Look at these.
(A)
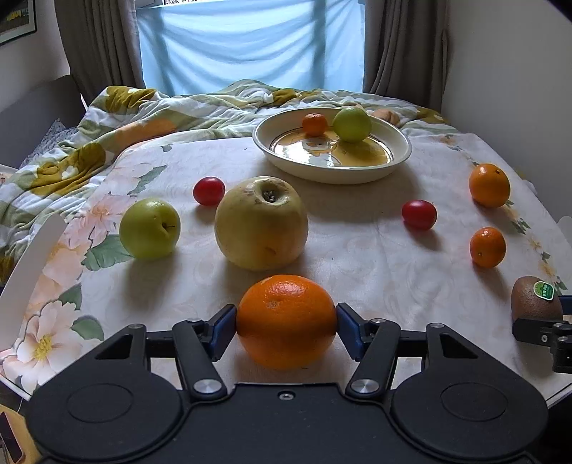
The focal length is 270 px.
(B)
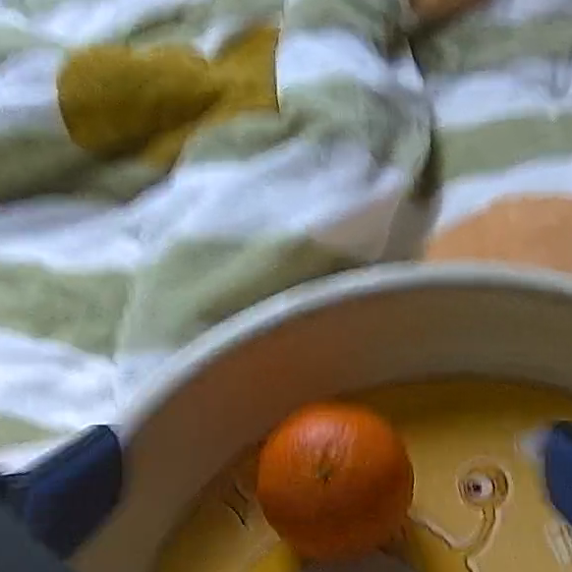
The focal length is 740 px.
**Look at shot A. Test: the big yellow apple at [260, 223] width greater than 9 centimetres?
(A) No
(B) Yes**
(A)

